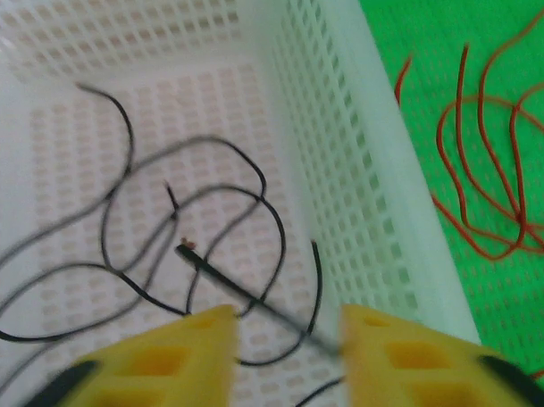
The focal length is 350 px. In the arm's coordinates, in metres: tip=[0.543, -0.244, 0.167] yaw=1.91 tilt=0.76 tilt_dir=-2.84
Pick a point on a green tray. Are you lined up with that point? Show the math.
Green tray: at (496, 77)
Spot straight below the gripper: (282, 313)
Gap right in the image ~ 0.165 m
Gap up in the image ~ 0.168 m
Image right, in the arm's axes = (cos(yaw), sin(yaw)) = (cos(1.91), sin(1.91)) = (-0.333, 0.943)
Image up, in the arm's axes = (-sin(yaw), cos(yaw)) = (-0.943, -0.333)
Move = gap right * image right + gap up * image up = 0.165 * (-0.333, 0.943) + 0.168 * (-0.943, -0.333) = (-0.213, 0.100) m
Goal = tip + move = (0.543, -0.244) + (-0.213, 0.100) = (0.330, -0.144) m
Distance to move = sqrt((-0.213)**2 + 0.100**2) = 0.235 m
Lined up (within 0.02 m)? 0.235 >= 0.02, so no
